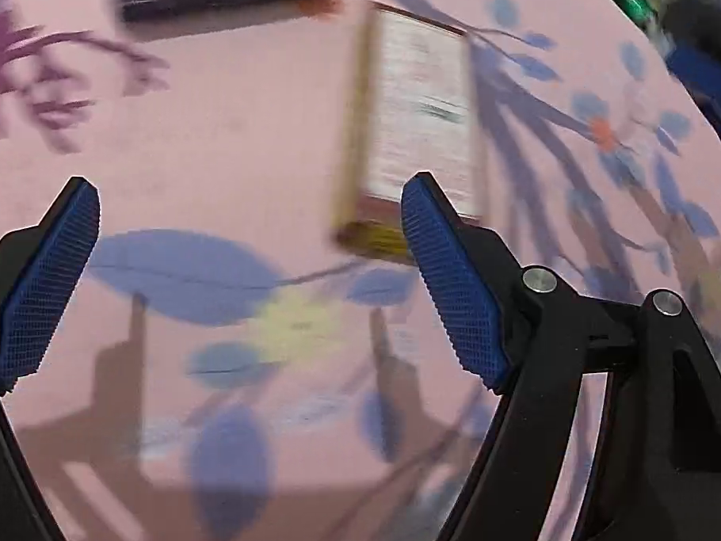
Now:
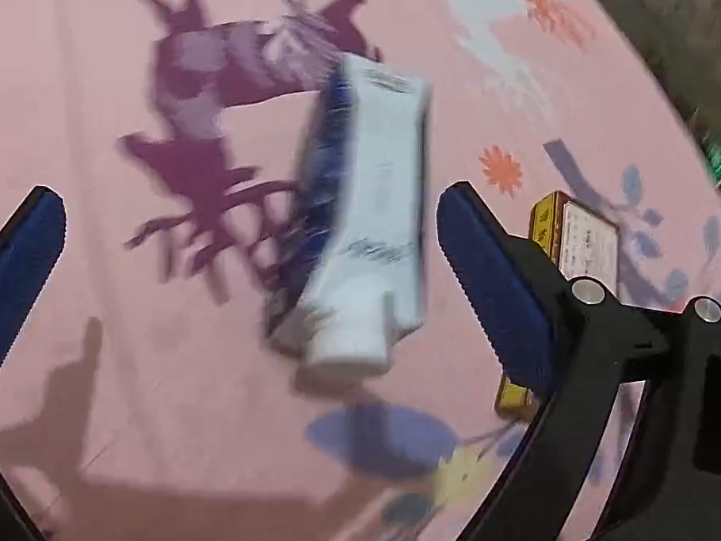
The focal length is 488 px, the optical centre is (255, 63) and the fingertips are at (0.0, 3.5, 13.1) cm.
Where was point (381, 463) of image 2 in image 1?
[185, 302]
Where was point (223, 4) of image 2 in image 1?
out of view
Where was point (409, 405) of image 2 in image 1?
[215, 233]
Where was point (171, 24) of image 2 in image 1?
out of view
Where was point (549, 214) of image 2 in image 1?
[366, 26]
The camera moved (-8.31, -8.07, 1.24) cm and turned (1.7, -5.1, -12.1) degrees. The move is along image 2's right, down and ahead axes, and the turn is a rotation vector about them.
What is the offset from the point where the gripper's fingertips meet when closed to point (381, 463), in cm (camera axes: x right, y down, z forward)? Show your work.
Same point in image 1: (185, 302)
Lens distortion: too large to triangulate
Depth ≈ 14.5 cm
Right of the camera ≈ 5.2 cm
Down from the camera ≈ 16.5 cm
From the fingertips = (right, down, depth) - fingertips = (5.2, 16.5, 14.5) - (0.0, 3.5, 13.1) = (5.2, 13.0, 1.4) cm
Between the fingers? no
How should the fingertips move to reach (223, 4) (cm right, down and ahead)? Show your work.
Same point in image 1: out of view, so can't triangulate
Depth ≈ 29.4 cm
Right of the camera = (x - centre x) · depth / focal length = (223 - 255) · 29.4 / 488 = -1.9 cm
Down from the camera = (y - centre y) · depth / focal length = (4 - 63) · 29.4 / 488 = -3.6 cm
From the fingertips = (right, down, depth) - fingertips = (-1.9, -3.6, 29.4) - (0.0, 3.5, 13.1) = (-1.9, -7.1, 16.3) cm
Between the fingers? no
